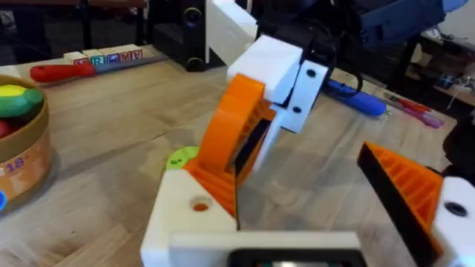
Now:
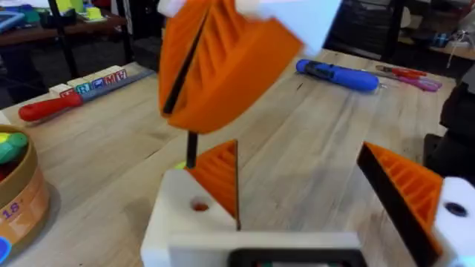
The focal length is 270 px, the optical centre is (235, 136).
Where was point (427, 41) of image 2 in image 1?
[433, 80]
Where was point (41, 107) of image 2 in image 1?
[54, 70]
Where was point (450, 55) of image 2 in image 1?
[453, 97]
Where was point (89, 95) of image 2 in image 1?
[102, 68]
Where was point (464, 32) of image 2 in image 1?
[469, 78]
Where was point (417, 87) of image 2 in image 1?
[421, 120]
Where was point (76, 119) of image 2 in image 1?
[86, 89]
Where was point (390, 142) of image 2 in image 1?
hidden
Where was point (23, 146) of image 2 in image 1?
[37, 103]
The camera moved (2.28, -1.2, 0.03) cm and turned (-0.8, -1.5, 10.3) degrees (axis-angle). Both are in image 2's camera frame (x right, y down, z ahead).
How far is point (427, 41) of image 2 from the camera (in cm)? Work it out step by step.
Same point in image 1: (433, 80)
Lens distortion: small
Corrected for the turn = (433, 80) rotated by (0.8, 1.5, -10.3) degrees = (431, 39)
Parallax in x = 431 - 427 = 4 px, too small to triangulate
Depth by eye ≈ 161.3 cm
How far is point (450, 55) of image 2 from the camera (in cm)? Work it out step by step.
Same point in image 1: (453, 97)
Lens distortion: small
Corrected for the turn = (453, 97) rotated by (0.8, 1.5, -10.3) degrees = (454, 52)
Parallax in x = 454 - 450 = 4 px, too small to triangulate
Depth by eye ≈ 159.2 cm
